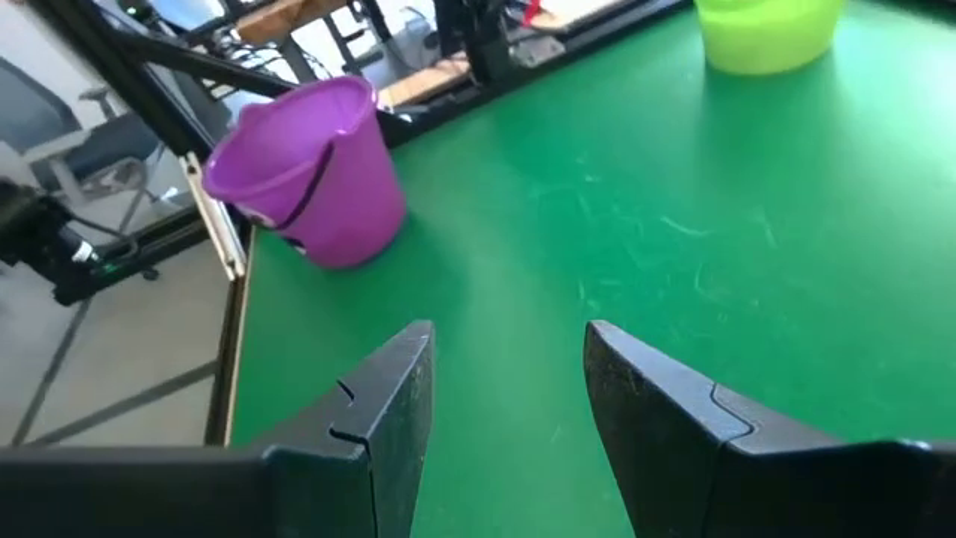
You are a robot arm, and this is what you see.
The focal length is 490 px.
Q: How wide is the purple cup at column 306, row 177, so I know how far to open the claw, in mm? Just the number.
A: 142
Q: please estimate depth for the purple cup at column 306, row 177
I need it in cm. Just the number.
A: 36.9
